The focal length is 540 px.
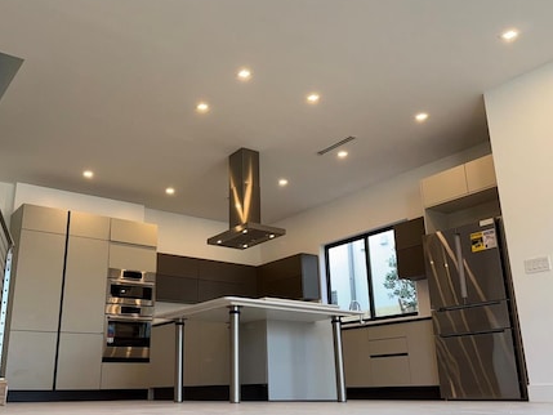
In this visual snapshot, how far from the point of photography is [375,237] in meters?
6.94

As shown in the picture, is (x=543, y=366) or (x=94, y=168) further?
(x=94, y=168)

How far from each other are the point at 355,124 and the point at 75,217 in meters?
3.40

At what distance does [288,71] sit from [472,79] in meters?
1.55

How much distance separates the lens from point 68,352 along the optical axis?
570cm

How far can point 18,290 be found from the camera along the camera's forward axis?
18.2 feet

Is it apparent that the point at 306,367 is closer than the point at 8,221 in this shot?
Yes

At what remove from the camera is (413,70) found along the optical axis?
444cm

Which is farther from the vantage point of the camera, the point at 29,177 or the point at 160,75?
the point at 29,177

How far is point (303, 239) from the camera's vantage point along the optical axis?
7821 mm

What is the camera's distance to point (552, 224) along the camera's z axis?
427 centimetres

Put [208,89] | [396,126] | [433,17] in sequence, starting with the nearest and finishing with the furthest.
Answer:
[433,17] → [208,89] → [396,126]

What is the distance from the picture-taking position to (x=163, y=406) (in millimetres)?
3407

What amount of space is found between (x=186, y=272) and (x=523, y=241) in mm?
4257

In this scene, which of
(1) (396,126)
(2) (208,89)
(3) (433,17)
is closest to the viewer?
(3) (433,17)

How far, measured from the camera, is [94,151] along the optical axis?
5.64 m

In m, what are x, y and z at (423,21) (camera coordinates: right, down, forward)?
(1.00, -1.28, 3.82)

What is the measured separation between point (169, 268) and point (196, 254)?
80cm

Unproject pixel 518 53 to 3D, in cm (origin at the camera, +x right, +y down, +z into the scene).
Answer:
(184, -118, 431)

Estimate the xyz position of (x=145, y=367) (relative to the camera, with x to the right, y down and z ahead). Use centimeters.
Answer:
(-155, 189, 618)

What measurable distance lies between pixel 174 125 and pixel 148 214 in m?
2.72

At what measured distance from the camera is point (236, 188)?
18.4 feet

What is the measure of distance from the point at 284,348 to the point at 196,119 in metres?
2.24
